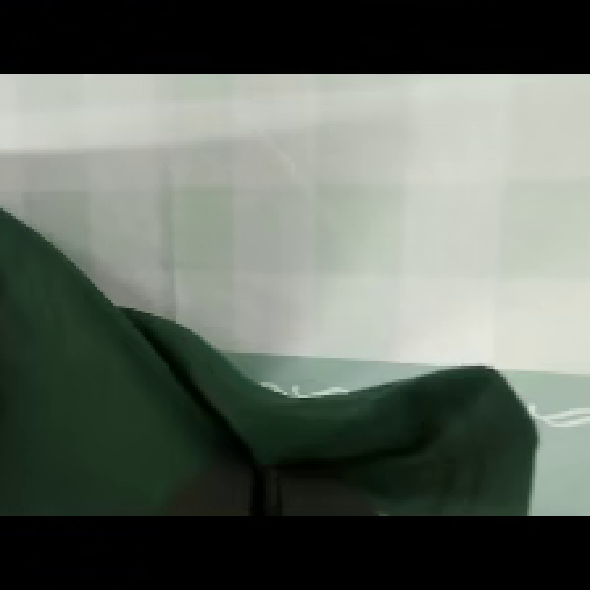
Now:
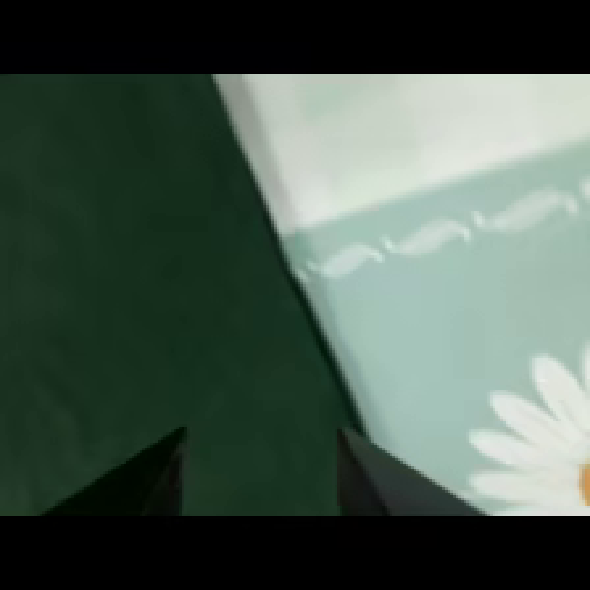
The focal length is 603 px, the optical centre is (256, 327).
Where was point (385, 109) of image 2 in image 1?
[572, 298]
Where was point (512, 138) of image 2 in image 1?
out of view
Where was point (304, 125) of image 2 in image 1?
[488, 279]
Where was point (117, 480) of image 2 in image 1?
on the gripper
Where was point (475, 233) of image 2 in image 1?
out of view
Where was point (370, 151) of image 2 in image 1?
[542, 326]
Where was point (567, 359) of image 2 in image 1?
out of view
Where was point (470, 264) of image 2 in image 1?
out of view
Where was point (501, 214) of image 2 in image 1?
out of view
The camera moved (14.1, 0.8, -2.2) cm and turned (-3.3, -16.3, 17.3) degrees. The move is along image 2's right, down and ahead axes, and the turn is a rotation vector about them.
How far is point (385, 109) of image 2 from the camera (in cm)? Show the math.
Match in image 1: (572, 298)
Lens distortion: small
Corrected for the turn = (572, 298) rotated by (3.3, 16.3, -17.3) degrees = (802, 108)
Parallax in x = 802 − 385 = 417 px
Pixels from centre = 802 − 256 = 546 px
Depth = (focal length × move right − pixels from centre × move ahead) / parallax = (603 × 14.1 − 546 × (-2.2)) / 417 = (8502.3 − (-1201.2)) / 417 = 9703.5 / 417 = 23.3 cm
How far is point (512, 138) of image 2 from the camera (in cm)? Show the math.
Match in image 1: out of view, so can't triangulate
Depth ≈ 21.4 cm
